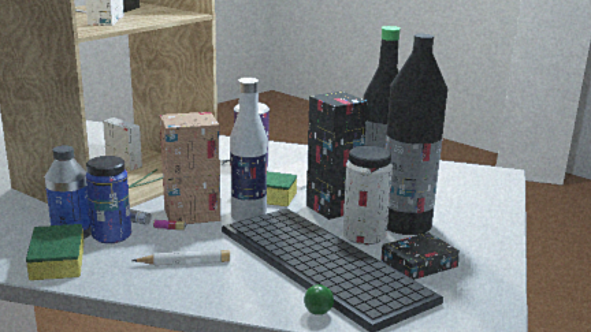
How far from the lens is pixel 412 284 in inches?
40.89

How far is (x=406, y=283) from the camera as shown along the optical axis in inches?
41.02

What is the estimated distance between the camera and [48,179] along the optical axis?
1146 mm

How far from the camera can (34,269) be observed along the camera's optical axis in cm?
105.0

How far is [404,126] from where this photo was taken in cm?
116.9

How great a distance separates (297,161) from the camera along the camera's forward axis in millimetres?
1531

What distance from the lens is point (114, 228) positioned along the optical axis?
1.16 meters

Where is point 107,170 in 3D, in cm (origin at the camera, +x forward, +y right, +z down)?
(112.4, -27.6, 0.7)

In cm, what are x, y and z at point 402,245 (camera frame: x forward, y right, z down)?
(112.8, 16.0, 11.9)

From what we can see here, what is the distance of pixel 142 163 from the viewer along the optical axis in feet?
4.86

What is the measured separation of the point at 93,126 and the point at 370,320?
0.97 metres

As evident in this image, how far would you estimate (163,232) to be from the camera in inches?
47.66

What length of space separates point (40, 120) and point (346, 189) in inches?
20.09

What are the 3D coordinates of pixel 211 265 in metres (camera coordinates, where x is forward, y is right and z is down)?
(1.111, -0.124, 0.147)
